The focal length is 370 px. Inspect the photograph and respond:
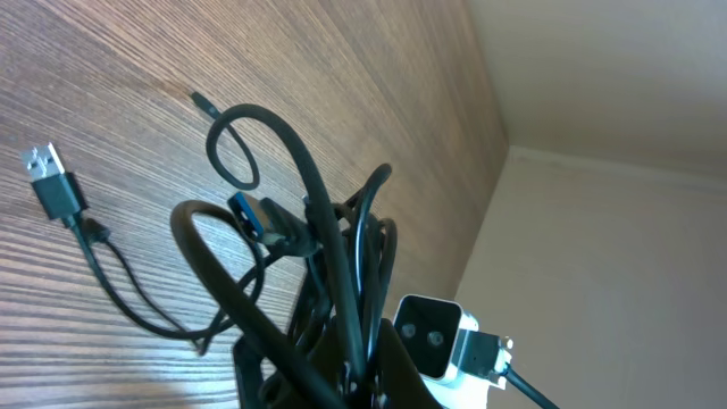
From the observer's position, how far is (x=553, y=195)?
88.7 centimetres

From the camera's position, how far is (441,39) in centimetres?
54.7

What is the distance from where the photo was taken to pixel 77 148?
229 millimetres

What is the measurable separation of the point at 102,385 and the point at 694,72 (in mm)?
822

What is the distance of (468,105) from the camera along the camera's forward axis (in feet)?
2.24

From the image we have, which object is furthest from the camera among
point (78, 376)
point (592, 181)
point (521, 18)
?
point (592, 181)

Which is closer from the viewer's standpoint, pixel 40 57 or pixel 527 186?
pixel 40 57

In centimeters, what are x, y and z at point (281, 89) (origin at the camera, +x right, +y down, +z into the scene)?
(-7.7, -10.8, 34.2)

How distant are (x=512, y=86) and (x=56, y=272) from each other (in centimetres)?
77.1

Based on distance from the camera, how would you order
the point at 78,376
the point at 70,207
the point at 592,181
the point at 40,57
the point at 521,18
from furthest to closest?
the point at 592,181
the point at 521,18
the point at 78,376
the point at 70,207
the point at 40,57

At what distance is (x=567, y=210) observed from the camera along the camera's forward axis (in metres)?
0.86

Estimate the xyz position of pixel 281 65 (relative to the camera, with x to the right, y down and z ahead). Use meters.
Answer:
(-0.076, -0.128, 0.335)

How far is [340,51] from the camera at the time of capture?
1.278 ft

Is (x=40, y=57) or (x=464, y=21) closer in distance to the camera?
(x=40, y=57)

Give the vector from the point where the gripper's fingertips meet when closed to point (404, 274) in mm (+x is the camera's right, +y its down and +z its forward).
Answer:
(72, 86, 548)

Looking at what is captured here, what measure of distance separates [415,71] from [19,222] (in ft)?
1.48

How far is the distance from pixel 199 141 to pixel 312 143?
127mm

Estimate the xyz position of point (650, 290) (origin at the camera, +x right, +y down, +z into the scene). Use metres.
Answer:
(0.590, 0.175, 0.751)

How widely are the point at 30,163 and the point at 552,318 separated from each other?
893mm

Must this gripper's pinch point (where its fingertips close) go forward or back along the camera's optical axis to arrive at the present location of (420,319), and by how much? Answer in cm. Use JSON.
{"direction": "forward", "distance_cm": 11.8}

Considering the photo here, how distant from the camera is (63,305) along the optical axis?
0.24 metres

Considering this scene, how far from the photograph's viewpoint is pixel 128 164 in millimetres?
255

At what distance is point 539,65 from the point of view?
0.66 metres

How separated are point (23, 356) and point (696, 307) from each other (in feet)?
3.28

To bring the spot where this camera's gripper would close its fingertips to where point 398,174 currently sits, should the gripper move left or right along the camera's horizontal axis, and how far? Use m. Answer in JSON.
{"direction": "right", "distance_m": 0.051}

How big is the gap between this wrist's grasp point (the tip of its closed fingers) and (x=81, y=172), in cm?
23.5

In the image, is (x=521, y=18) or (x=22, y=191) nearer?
(x=22, y=191)
